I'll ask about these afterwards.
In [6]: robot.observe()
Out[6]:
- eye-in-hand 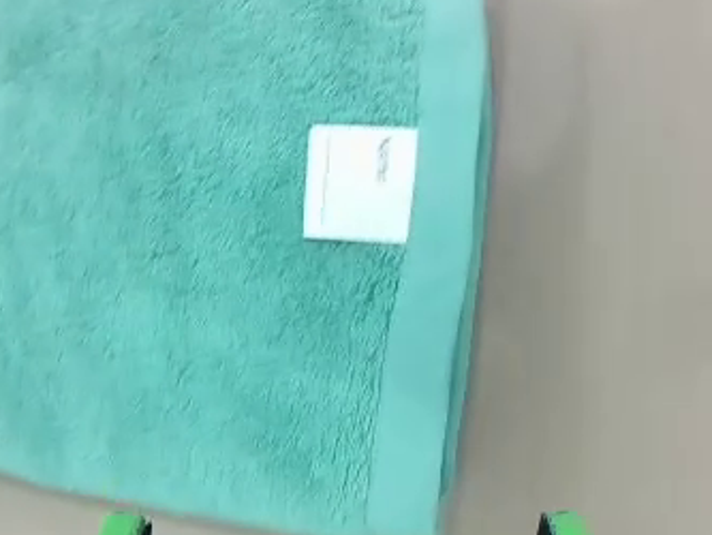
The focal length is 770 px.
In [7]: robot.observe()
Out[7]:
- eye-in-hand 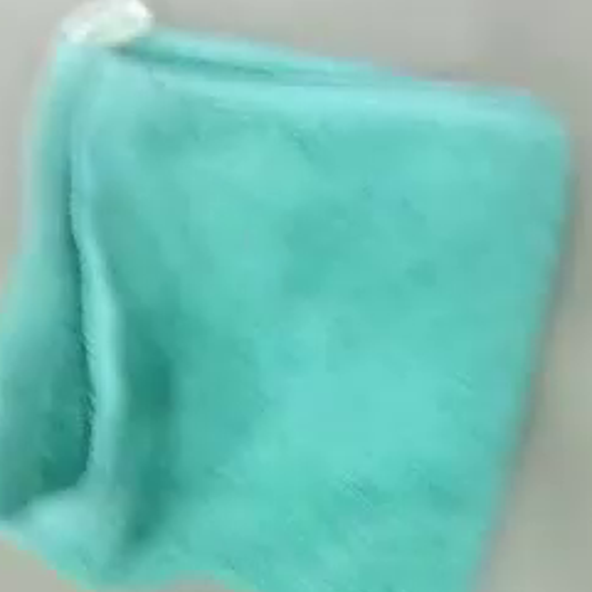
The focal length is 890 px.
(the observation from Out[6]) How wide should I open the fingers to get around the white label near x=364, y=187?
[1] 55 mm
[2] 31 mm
[2] 31 mm
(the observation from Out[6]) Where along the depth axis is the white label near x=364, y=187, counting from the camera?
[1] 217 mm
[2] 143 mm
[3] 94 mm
[1] 217 mm
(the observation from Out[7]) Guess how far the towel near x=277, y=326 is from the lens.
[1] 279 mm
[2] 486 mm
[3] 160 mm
[1] 279 mm
